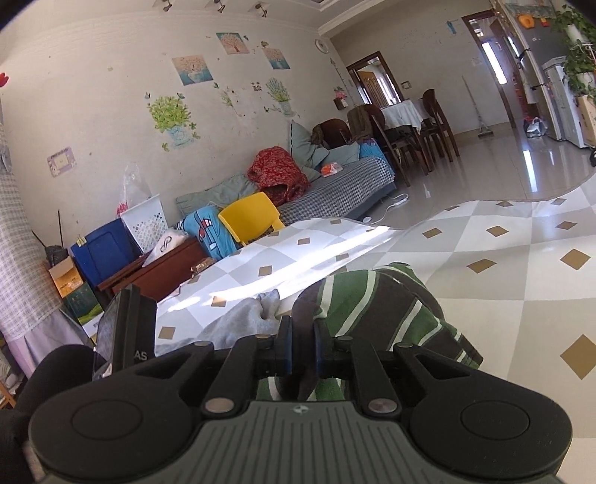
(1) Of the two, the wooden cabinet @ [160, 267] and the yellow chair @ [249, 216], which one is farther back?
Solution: the yellow chair
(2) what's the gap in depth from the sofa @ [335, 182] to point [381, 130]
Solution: approximately 1.4 feet
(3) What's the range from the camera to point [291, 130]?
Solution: approximately 7.8 feet
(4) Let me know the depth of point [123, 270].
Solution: approximately 3.2 feet
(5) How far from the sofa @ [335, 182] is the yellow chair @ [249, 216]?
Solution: approximately 2.5 feet
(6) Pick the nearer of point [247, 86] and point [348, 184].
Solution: point [348, 184]
